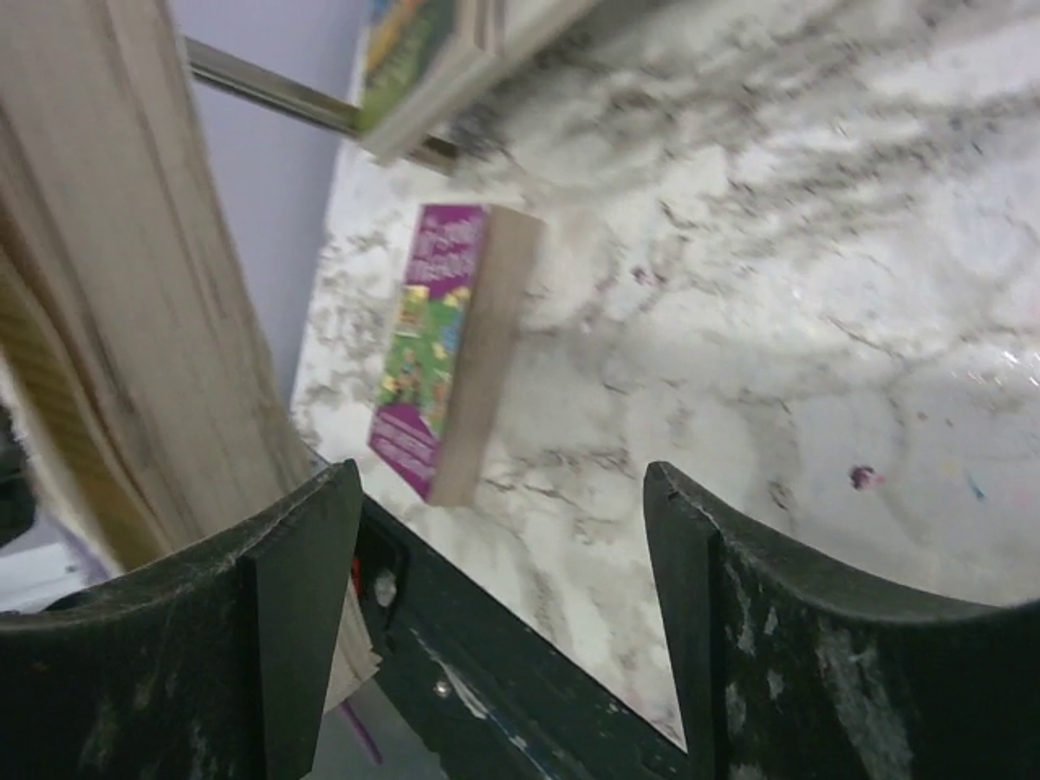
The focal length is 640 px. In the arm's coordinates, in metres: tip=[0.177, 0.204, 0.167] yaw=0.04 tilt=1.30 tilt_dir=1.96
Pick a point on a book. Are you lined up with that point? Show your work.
Book: at (472, 260)
Where the gripper would land if lowered vertically: (833, 507)
Offset right in the image ≈ -0.193 m
Offset up in the image ≈ 0.170 m
Image right, in the arm's axes = (cos(yaw), sin(yaw)) = (cos(0.04), sin(0.04)) = (0.999, 0.040)
Image up, in the arm's axes = (-sin(yaw), cos(yaw)) = (-0.040, 0.999)
Move = offset right · image right + offset up · image up = -0.193 · (0.999, 0.040) + 0.170 · (-0.040, 0.999) = (-0.200, 0.162) m
Goal = tip + move = (0.177, 0.204) + (-0.200, 0.162) = (-0.023, 0.366) m
Length of the move = √((-0.200)² + 0.162²) = 0.257 m
Lined up (within 0.02 m)? 0.257 ≥ 0.02, so no
